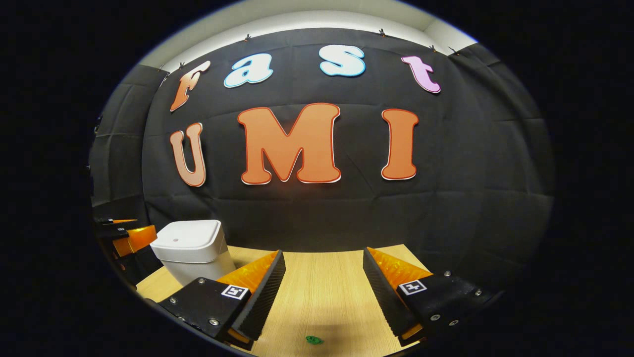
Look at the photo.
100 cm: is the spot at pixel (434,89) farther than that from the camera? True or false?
False.

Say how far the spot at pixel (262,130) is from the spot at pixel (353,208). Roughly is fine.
~47 cm.

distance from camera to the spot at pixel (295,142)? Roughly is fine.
~52 cm.

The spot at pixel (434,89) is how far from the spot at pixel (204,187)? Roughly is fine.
~120 cm.

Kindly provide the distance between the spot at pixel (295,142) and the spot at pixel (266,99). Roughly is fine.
~23 cm.

